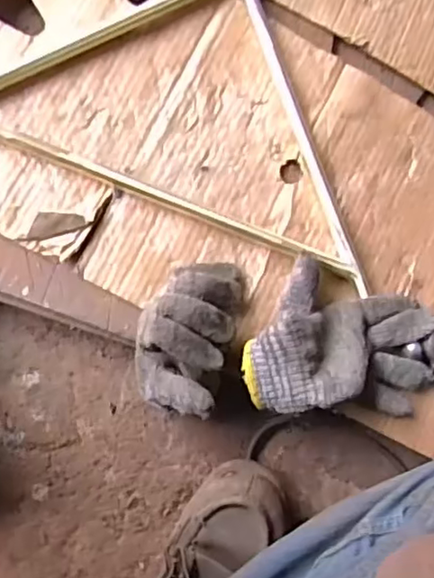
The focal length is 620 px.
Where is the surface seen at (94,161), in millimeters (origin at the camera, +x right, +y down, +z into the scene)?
(-114, -118, 588)

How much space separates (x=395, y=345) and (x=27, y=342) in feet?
1.174

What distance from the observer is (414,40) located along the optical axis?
2.153 feet

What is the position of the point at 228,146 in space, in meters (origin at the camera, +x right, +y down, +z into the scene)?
(0.011, -0.138, 0.618)

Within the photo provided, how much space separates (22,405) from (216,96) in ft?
1.158

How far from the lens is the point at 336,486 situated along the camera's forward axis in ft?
2.087

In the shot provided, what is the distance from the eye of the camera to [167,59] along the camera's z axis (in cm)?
61.2

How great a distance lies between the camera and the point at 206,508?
562mm

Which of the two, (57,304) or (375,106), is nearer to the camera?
(57,304)

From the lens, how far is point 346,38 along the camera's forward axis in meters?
0.643

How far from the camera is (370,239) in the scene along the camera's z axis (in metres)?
0.632

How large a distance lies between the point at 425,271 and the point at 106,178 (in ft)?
1.085

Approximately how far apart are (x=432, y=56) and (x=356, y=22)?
0.087 metres

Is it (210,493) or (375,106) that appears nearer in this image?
(210,493)

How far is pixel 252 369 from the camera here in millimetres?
563

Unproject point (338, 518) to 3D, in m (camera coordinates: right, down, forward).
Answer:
(0.093, 0.176, 0.467)

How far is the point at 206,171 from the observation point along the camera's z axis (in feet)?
2.002

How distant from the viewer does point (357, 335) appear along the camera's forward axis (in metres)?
0.588

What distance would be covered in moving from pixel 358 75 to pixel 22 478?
20.21 inches

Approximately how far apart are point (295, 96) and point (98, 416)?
37.0cm
